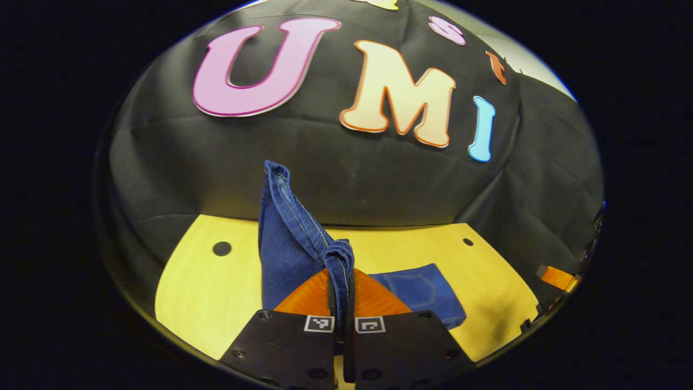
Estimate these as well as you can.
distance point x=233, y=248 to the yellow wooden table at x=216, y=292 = 14.7 centimeters
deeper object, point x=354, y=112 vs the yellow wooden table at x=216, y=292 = point x=354, y=112
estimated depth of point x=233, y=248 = 35.0 centimeters
